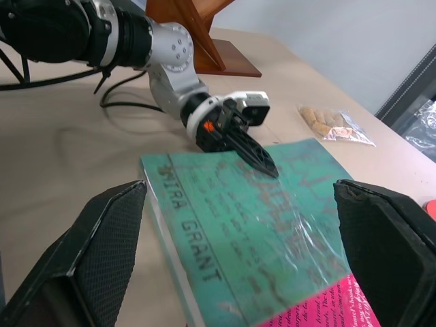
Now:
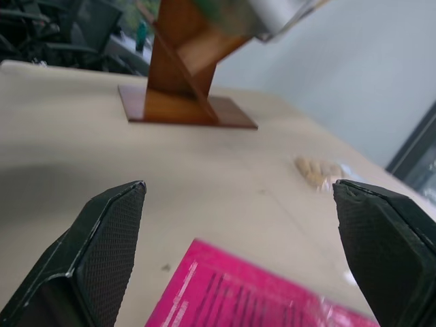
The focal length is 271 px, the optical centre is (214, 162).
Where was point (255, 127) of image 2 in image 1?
[259, 75]
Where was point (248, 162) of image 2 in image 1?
hidden
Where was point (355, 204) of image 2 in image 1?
on the gripper
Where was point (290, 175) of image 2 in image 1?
[297, 125]
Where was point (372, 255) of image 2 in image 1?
on the gripper
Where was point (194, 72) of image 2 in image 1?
[202, 14]
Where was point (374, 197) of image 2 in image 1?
on the gripper
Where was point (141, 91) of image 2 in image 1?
hidden
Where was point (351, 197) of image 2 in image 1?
on the gripper
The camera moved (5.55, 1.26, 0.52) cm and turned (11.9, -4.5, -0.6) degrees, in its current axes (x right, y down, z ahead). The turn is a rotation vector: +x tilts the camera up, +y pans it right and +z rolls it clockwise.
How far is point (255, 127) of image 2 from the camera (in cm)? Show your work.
Same point in image 1: (259, 75)
Lens distortion: small
Without the rotation = (259, 75) rotated by (-11.9, 4.5, 0.6) degrees = (279, 134)
Shift in x = 279 − 255 = 24 px
Pixels from centre = 279 − 214 = 65 px
Depth = (focal length × move right − pixels from centre × move ahead) / shift = (271 × 5.55 − 65 × 0.52) / 24 = (1504.05 − 33.8) / 24 = 1470.25 / 24 = 61.3 cm
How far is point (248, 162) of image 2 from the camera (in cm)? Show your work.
Same point in image 1: hidden, so can't triangulate
Estimated depth ≈ 47.6 cm
